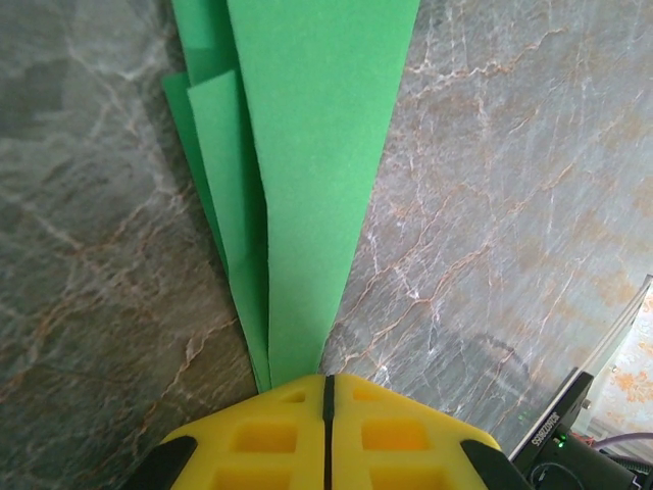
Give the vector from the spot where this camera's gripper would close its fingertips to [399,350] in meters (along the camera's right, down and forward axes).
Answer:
(0.021, -0.005, 0.021)

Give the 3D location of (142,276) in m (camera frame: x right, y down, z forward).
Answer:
(-0.025, 0.004, 0.055)

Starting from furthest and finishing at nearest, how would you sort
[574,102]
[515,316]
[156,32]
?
1. [515,316]
2. [574,102]
3. [156,32]

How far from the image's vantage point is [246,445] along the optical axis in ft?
0.231

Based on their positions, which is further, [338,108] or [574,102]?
[574,102]

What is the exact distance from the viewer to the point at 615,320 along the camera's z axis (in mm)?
420

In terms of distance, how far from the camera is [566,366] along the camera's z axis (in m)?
0.323

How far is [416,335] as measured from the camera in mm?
118

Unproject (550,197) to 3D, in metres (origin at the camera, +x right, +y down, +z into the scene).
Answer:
(0.087, -0.018, 0.152)

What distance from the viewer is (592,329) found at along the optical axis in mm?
337

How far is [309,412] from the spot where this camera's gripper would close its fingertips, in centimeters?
2.3

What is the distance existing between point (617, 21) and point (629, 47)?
0.075ft

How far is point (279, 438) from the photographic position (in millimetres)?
71

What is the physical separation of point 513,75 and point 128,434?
115mm

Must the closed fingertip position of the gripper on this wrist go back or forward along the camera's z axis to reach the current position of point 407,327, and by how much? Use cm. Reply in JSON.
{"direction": "forward", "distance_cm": 1.9}

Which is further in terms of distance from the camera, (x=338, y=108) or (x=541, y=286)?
(x=541, y=286)

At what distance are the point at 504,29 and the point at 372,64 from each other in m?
0.047

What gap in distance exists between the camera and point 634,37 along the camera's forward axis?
14.8 centimetres

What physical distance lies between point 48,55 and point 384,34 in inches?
1.82

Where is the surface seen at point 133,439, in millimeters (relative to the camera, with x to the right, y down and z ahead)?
(-30, 31, 64)

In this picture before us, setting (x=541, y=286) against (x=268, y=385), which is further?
(x=541, y=286)

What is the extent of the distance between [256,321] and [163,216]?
0.085ft

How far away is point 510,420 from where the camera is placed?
253 millimetres

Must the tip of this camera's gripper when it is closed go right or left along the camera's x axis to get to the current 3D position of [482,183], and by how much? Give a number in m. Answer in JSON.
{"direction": "right", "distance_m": 0.043}

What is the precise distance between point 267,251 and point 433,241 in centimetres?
5.5

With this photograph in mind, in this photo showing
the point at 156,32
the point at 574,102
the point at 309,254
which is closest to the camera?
the point at 156,32

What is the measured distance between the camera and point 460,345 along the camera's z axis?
0.145 meters
